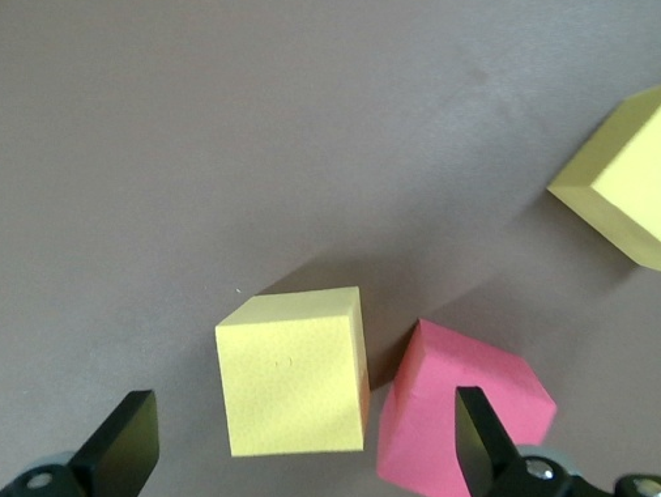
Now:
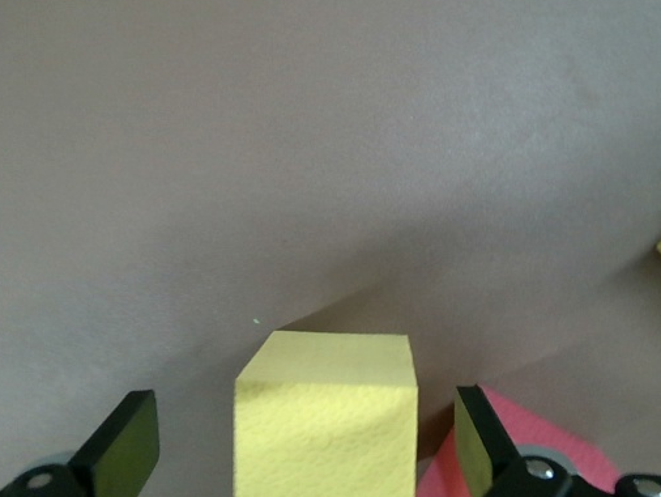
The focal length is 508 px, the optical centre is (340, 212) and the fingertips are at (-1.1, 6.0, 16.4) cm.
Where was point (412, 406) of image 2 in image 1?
[346, 329]
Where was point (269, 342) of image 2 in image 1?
[247, 303]
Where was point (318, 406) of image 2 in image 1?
[277, 339]
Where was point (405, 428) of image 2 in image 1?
[343, 346]
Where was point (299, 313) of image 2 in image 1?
[271, 280]
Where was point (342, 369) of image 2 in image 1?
[297, 311]
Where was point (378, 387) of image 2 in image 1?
[319, 319]
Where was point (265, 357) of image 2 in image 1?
[241, 312]
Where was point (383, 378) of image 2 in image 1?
[325, 312]
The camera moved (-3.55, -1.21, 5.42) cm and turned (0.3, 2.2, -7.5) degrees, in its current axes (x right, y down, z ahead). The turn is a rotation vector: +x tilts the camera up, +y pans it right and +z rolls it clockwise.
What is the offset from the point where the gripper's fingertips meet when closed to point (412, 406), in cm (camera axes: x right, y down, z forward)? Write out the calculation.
Same point in image 1: (346, 329)
Lens distortion: small
Corrected for the turn = (346, 329) rotated by (-0.3, -2.2, 7.5) degrees = (311, 330)
Parallax in x = 311 − 412 = -101 px
Pixels from centre = 311 − 340 = -29 px
Depth = (focal length × move right − pixels from centre × move ahead) / parallax = (508 × (-3.55) − (-29) × 5.42) / (-101) = (-1803.4 − (-157.18)) / (-101) = -1646.22 / (-101) = 16.3 cm
Right of the camera = (x − centre x) × depth / focal length = (412 − 340) × 16.3 / 508 = 2.3 cm
Down from the camera = (y − centre y) × depth / focal length = (406 − 212) × 16.3 / 508 = 6.2 cm
Offset = (right, down, depth) − fingertips = (2.3, 6.2, 16.3) − (-1.1, 6.0, 16.4) = (3.4, 0.2, -0.1) cm
If I closed now, would that point be between the fingertips? maybe
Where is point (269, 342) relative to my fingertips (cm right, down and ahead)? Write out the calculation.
Same point in image 1: (247, 303)
Lens distortion: small
Corrected for the turn = (247, 303) rotated by (-0.3, -2.2, 7.5) degrees = (215, 292)
Parallax in x = 215 − 269 = -54 px
Pixels from centre = 215 − 340 = -125 px
Depth = (focal length × move right − pixels from centre × move ahead) / parallax = (508 × (-3.55) − (-125) × 5.42) / (-54) = (-1803.4 − (-677.5)) / (-54) = -1125.9 / (-54) = 20.9 cm
Right of the camera = (x − centre x) × depth / focal length = (269 − 340) × 20.9 / 508 = -2.9 cm
Down from the camera = (y − centre y) × depth / focal length = (342 − 212) × 20.9 / 508 = 5.3 cm
Offset = (right, down, depth) − fingertips = (-2.9, 5.3, 20.9) − (-1.1, 6.0, 16.4) = (-1.8, -0.7, 4.5) cm
If I closed now, would that point be between the fingertips? no
